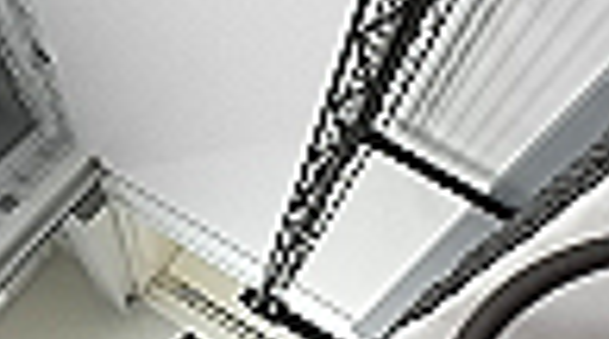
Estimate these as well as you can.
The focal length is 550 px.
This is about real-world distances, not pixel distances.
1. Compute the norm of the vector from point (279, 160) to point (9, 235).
0.86 m.
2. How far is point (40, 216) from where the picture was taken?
1.58 m.
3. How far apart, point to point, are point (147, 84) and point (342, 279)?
0.67 m.
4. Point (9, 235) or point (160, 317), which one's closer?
Point (9, 235).
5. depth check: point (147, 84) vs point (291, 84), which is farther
Point (147, 84).
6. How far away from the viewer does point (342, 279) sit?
1.43 m.
